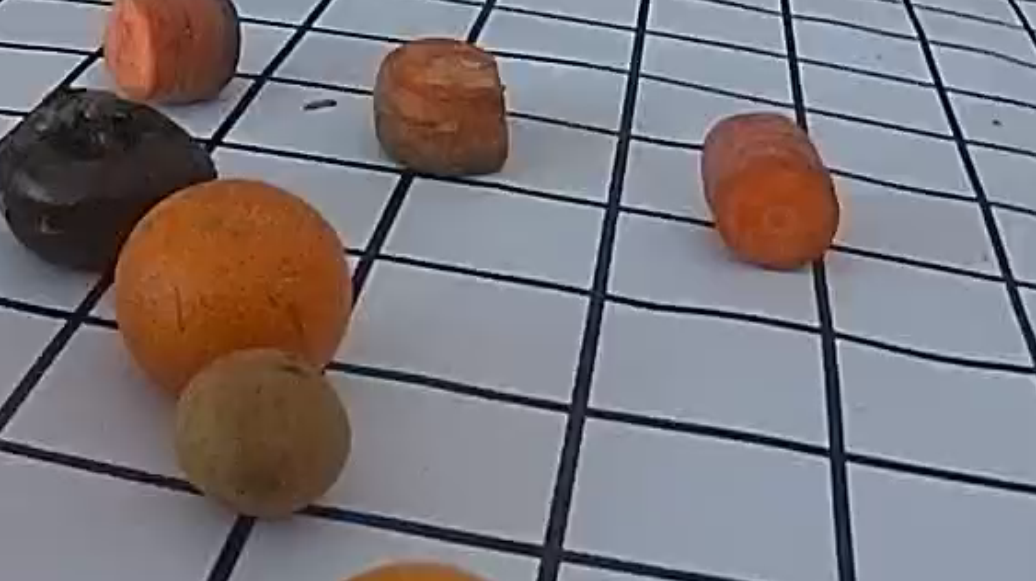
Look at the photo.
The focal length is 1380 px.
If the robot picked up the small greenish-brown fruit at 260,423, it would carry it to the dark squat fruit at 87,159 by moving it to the left in the frame.
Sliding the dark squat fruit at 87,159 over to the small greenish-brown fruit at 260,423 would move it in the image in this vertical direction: down.
